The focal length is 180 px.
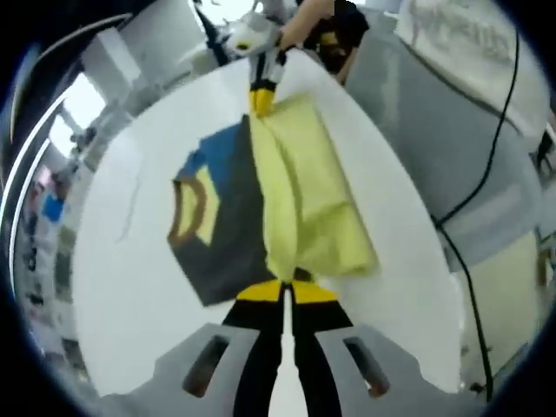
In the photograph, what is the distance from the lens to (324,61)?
87.2cm

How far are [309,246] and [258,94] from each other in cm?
25.9

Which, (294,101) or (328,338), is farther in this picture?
(294,101)

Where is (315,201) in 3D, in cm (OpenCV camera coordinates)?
(3.6, -0.2, 21.5)

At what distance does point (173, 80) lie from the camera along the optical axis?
267.3cm

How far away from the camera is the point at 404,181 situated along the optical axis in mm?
226

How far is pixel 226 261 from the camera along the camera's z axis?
22.7 centimetres

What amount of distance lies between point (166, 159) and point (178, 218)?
0.670 ft

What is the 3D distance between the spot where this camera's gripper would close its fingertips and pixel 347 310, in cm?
11.3

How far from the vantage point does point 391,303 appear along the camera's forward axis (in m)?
0.164

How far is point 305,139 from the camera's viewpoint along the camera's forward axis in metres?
0.279

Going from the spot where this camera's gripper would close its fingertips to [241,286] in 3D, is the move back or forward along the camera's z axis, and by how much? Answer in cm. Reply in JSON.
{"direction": "forward", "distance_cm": 8.1}

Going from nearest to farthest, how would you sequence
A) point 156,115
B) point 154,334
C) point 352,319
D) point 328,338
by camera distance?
point 328,338
point 352,319
point 154,334
point 156,115

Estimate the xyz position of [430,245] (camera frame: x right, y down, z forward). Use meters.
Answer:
(0.187, 0.054, 0.179)

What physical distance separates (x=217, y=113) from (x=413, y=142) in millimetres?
444

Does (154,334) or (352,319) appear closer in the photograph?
(352,319)

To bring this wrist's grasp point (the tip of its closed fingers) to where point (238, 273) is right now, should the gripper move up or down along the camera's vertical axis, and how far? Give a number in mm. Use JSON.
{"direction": "down", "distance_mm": 36}

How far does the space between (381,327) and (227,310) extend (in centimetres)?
19.2

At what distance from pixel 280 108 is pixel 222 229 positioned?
0.824 ft

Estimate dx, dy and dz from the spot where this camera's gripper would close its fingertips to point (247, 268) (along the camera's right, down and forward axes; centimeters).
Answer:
(-4.4, 2.8, 8.9)

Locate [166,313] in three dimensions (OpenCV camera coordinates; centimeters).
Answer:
(-19.1, 17.6, 21.2)

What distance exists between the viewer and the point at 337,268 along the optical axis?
18.8 centimetres

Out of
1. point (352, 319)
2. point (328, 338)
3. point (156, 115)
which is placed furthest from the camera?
point (156, 115)

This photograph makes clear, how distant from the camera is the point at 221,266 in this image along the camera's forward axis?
0.225m

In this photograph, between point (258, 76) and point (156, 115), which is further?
point (156, 115)

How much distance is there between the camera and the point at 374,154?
256mm

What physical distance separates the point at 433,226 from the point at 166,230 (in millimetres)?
426
